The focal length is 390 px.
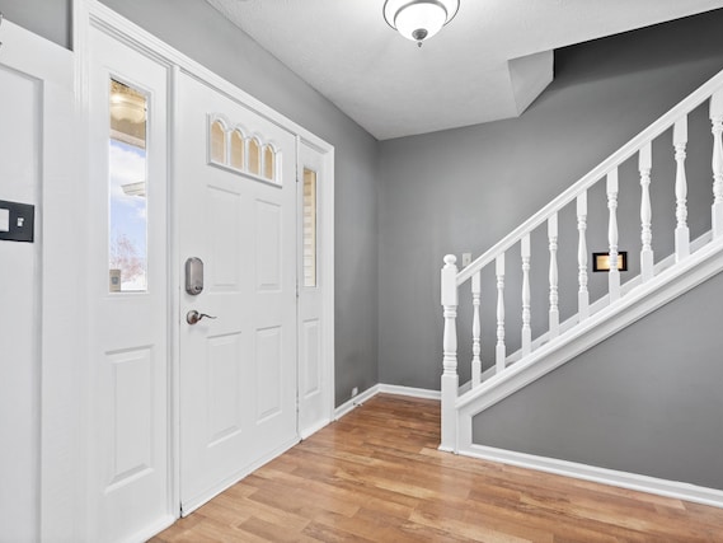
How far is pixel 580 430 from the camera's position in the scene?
2264 mm

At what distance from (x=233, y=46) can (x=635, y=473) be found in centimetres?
319

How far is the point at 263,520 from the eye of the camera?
1.81m

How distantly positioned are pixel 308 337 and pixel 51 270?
69.7 inches

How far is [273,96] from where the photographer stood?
2.47m

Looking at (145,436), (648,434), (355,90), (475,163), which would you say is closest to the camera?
(145,436)

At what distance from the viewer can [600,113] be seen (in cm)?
321

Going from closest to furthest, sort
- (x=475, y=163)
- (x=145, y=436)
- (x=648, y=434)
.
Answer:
1. (x=145, y=436)
2. (x=648, y=434)
3. (x=475, y=163)

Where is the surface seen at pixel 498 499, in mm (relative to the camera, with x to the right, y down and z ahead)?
(697, 1158, 2015)

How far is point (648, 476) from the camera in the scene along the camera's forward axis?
212 centimetres

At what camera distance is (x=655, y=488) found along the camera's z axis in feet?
6.88

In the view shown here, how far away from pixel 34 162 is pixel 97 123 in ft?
1.09

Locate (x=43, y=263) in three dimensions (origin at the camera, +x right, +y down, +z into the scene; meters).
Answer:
(-1.05, -0.03, 1.28)

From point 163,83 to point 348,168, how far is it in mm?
1808

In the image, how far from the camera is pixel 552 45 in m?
2.40

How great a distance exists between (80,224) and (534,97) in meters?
3.40

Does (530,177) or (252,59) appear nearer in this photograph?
(252,59)

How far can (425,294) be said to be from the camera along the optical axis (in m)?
3.82

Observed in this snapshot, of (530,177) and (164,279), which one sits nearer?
(164,279)

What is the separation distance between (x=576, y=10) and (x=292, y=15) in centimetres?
150

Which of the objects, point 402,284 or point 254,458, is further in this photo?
point 402,284

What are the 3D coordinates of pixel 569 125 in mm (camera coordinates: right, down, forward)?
(1730, -1215, 3304)

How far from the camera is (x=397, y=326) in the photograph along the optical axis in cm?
393
